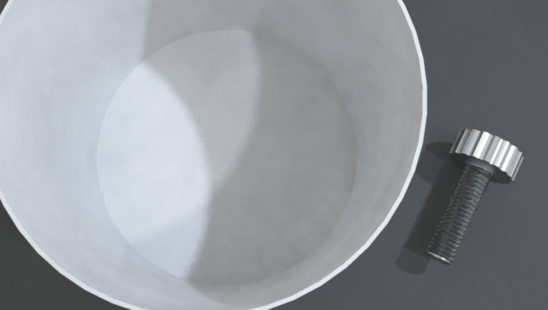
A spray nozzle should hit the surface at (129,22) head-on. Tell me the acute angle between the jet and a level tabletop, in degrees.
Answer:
about 5 deg
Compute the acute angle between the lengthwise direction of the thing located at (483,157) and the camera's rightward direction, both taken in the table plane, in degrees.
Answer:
about 63 deg
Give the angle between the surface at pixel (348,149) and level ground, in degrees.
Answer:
about 0 deg
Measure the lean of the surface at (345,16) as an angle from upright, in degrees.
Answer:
about 3 deg
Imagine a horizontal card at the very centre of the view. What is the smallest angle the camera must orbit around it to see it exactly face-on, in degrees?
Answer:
about 10 deg
